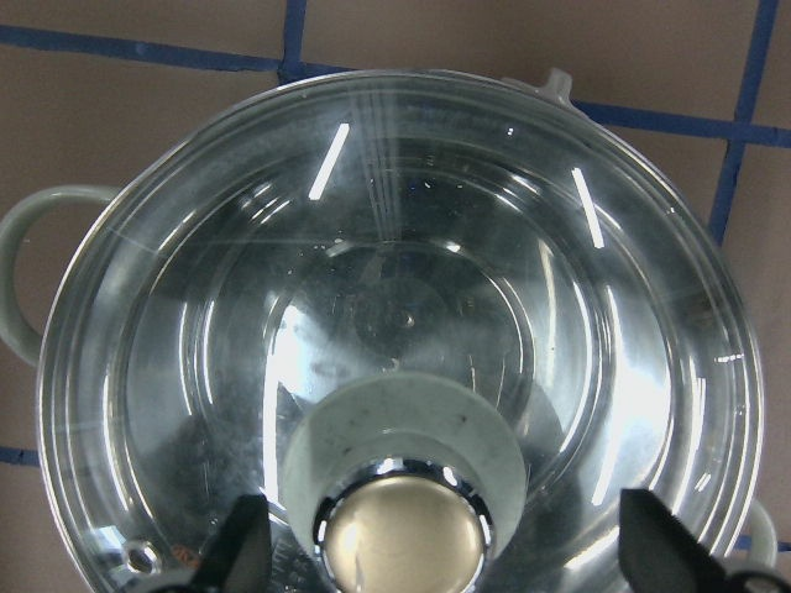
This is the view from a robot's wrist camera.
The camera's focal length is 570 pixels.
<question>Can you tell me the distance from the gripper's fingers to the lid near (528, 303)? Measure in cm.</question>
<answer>13.5</answer>
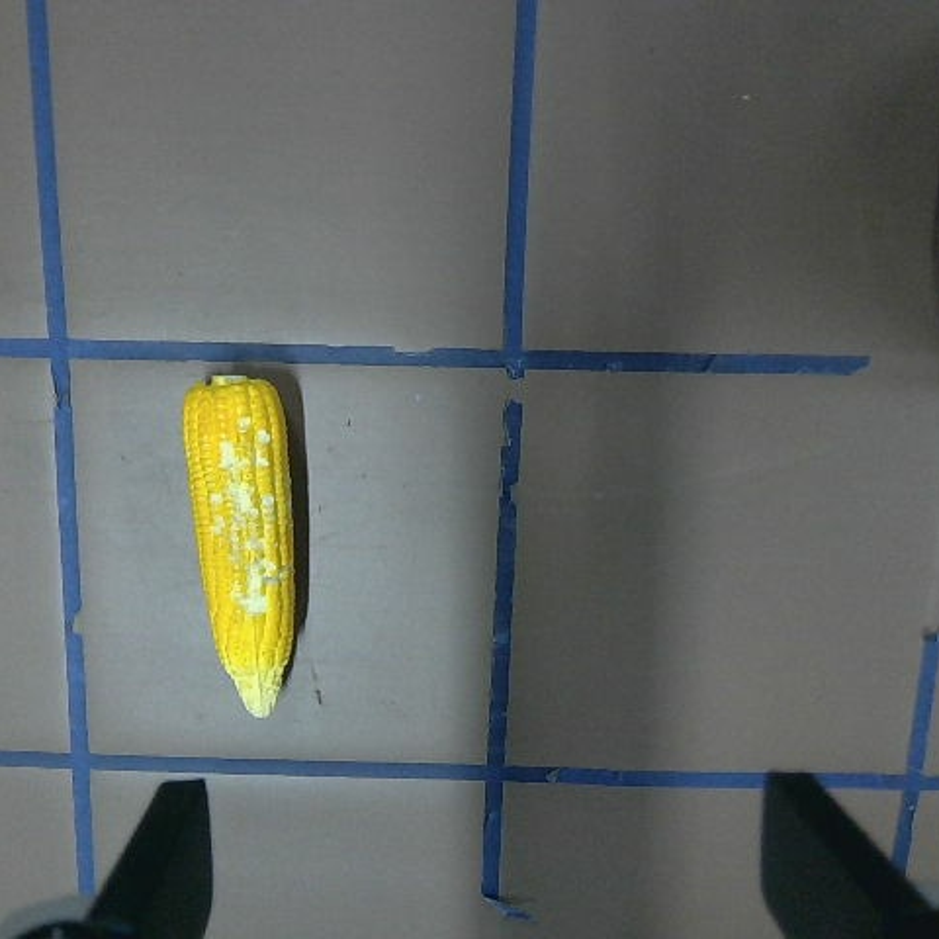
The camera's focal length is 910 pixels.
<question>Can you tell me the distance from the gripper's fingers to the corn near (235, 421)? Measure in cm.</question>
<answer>30.3</answer>
